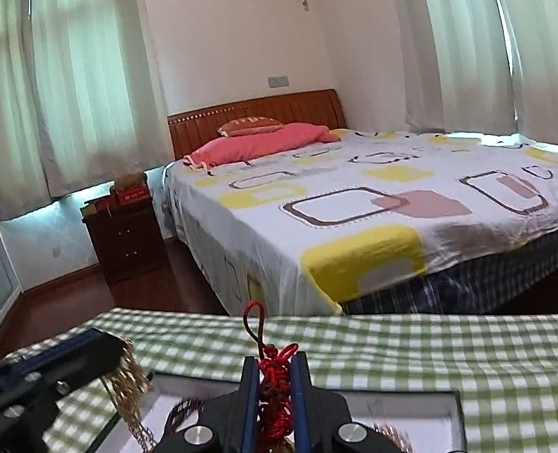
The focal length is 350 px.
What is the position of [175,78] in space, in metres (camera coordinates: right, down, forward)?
(-0.737, -1.103, 2.328)

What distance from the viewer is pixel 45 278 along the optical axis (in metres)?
2.186

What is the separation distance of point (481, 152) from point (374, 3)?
1467 mm

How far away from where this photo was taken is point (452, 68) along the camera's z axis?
1.547 meters

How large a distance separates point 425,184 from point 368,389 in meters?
0.683

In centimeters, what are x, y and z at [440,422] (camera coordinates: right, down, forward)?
(15.1, 17.3, 26.0)

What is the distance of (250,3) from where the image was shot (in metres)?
2.399

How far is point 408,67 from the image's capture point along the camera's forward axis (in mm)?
1860

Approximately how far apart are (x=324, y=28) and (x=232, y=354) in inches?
115.41

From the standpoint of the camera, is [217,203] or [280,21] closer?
[217,203]

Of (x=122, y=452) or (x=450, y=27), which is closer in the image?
(x=122, y=452)

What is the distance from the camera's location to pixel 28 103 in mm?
1800

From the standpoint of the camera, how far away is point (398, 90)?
2125 millimetres

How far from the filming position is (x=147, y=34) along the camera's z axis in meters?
2.027

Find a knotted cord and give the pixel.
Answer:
(274, 396)

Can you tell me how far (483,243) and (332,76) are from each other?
253.0 cm

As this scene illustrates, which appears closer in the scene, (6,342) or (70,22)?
(6,342)

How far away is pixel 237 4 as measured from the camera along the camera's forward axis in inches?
93.15
